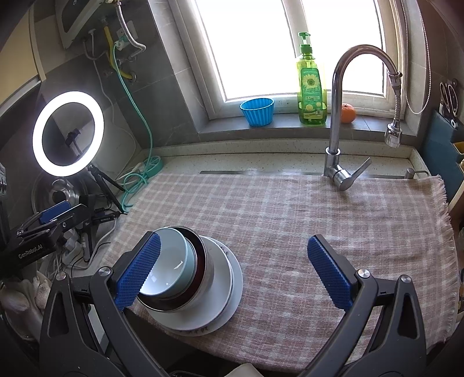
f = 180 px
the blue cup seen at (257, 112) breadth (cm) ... 9.6
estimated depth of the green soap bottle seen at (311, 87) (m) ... 0.401
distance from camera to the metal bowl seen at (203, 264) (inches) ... 8.9
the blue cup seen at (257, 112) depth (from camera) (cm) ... 50.5
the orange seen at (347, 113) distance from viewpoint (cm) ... 42.2
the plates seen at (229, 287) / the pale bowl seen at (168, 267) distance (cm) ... 9.3
